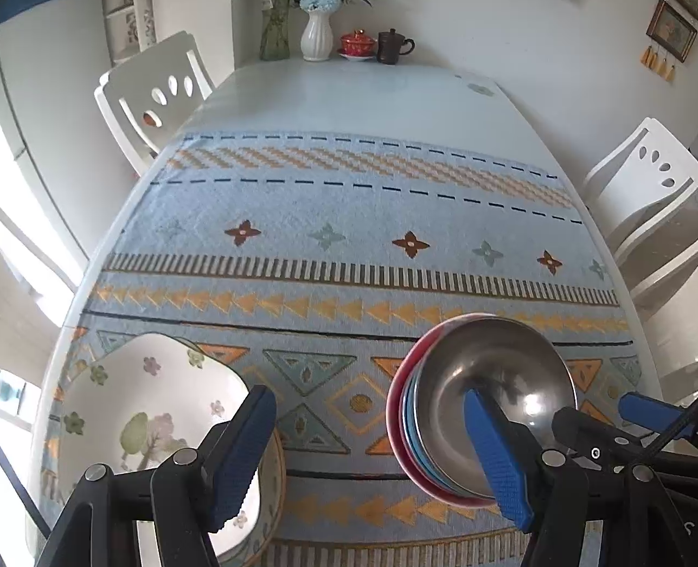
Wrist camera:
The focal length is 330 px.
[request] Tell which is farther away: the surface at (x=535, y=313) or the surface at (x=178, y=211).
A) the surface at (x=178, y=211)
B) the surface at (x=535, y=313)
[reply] A
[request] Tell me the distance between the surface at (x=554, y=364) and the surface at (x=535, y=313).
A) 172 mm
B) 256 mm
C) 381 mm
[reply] A
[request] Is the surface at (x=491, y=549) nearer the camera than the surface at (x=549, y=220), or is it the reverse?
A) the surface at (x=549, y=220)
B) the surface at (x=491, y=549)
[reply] B
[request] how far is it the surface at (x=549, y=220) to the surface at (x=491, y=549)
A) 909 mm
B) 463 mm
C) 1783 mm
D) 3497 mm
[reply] B
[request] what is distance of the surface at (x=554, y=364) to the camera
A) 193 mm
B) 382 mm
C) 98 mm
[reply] A
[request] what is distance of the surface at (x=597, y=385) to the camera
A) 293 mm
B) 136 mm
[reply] A
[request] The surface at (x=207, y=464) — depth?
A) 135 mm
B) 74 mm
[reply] B
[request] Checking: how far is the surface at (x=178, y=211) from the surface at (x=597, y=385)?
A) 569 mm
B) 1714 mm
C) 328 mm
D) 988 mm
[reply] A
